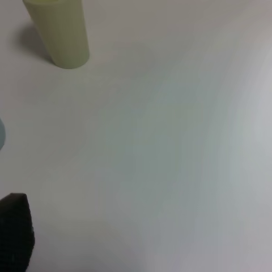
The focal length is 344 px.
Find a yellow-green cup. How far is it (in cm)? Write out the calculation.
Pixel: (60, 31)
Edge pixels: (39, 35), (85, 28)
Size in pixels = sqrt((85 - 39)**2 + (35 - 28)**2) = 47 px
Real size ~ 5.7 cm
Depth = focal length * real size / size in pixels = 344 * 5.7 / 47 = 41.7 cm
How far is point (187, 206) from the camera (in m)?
0.374
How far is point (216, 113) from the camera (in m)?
0.458
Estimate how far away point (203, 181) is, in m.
0.394
